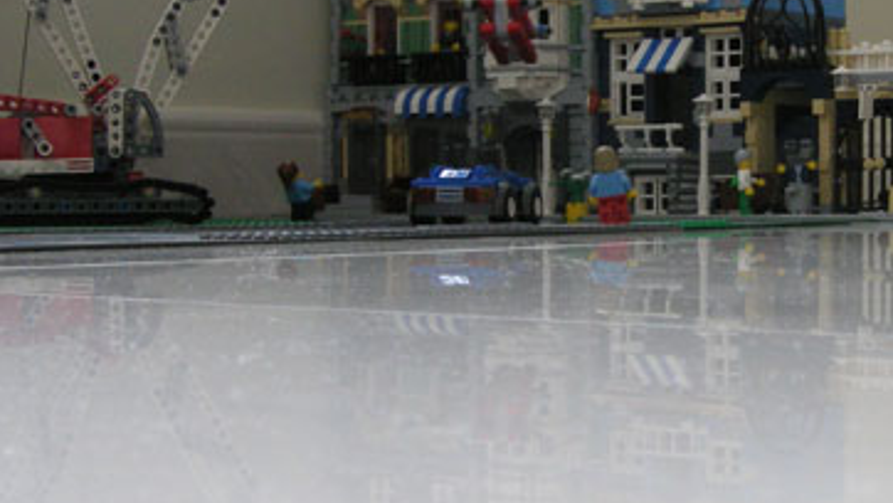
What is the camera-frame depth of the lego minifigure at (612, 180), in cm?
107.0
